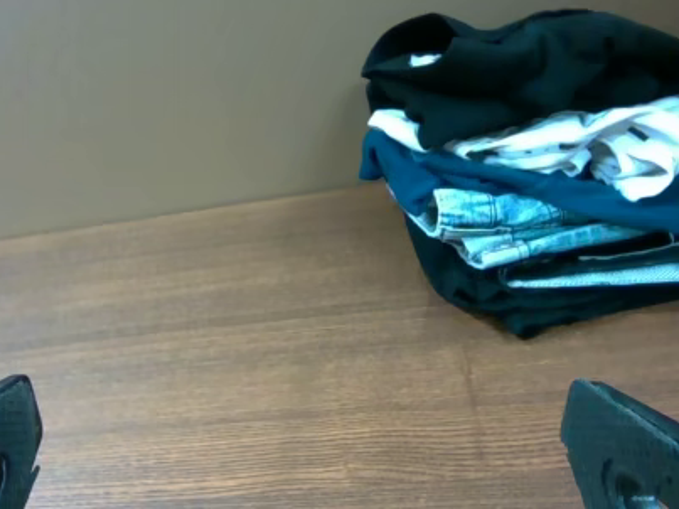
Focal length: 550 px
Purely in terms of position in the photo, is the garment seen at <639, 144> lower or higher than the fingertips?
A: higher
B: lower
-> A
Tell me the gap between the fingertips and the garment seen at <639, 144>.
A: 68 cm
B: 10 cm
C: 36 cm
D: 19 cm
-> C
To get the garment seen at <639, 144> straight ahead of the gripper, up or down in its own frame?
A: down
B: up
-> A
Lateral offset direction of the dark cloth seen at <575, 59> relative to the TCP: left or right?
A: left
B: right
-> B
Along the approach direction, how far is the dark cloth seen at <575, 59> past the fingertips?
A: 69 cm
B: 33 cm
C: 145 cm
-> B
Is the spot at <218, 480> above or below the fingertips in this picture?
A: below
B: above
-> A
